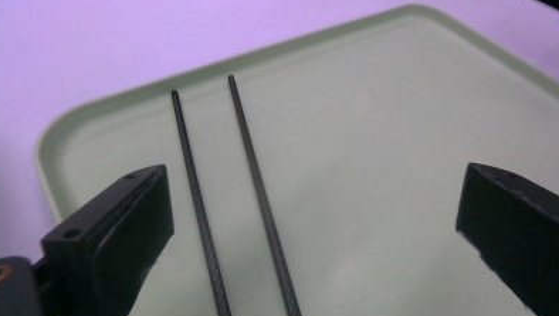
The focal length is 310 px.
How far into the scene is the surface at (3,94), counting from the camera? about 188 mm
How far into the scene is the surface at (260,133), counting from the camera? about 197 mm
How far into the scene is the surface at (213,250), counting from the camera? about 148 mm
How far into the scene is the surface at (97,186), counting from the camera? about 159 mm
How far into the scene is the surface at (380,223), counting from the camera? about 173 mm
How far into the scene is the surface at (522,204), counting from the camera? about 70 mm
